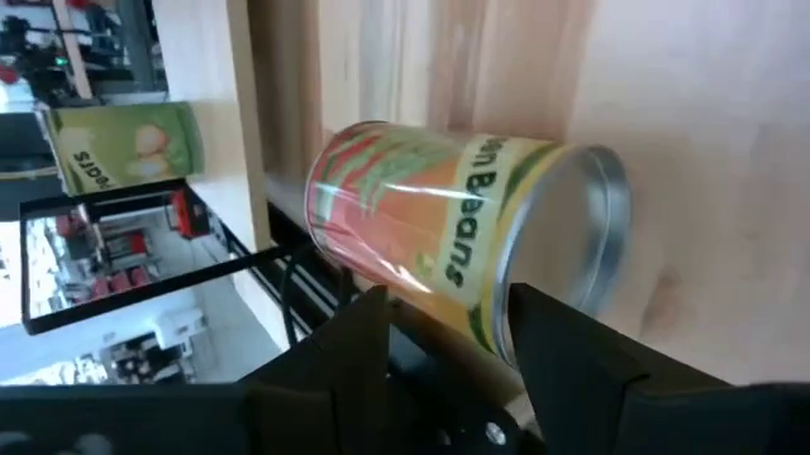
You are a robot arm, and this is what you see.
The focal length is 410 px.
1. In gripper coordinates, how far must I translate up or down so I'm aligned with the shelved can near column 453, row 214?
0.022 m up
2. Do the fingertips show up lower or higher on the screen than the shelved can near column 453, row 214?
lower
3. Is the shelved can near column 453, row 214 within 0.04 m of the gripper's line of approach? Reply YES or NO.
YES
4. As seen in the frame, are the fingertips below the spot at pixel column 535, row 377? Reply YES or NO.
NO
